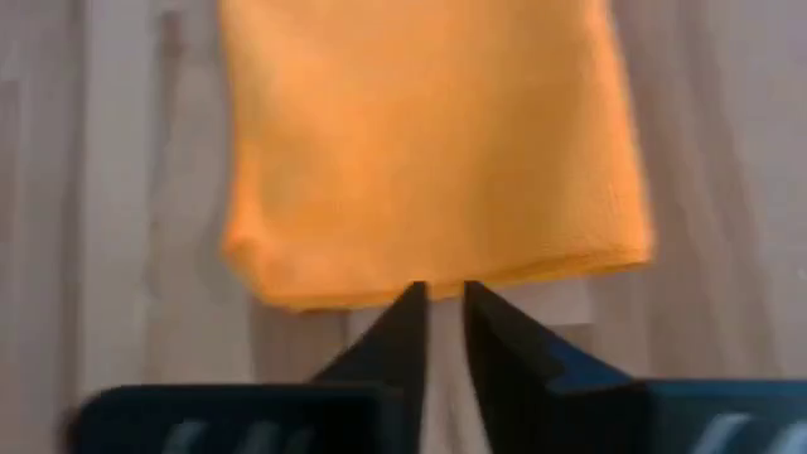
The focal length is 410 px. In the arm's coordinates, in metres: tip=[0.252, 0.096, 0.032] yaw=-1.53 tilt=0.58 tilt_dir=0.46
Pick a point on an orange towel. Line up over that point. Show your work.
Orange towel: at (438, 159)
Where the gripper would land: (468, 297)
Offset right in the picture ≈ -0.010 m
Offset up in the picture ≈ 0.052 m
Picture right, in the arm's axes = (cos(yaw), sin(yaw)) = (cos(-1.53), sin(-1.53)) = (0.041, -0.999)
Picture up, in the arm's axes = (-sin(yaw), cos(yaw)) = (0.999, 0.041)
Move = offset right × picture right + offset up × picture up = -0.010 × (0.041, -0.999) + 0.052 × (0.999, 0.041) = (0.052, 0.012) m
New position = tip + move = (0.252, 0.096) + (0.052, 0.012) = (0.304, 0.108) m
Distance to move = √(0.052² + 0.012²) = 0.053 m
Lined up before moving (within 0.02 m)? 0.053 ≥ 0.02, so no
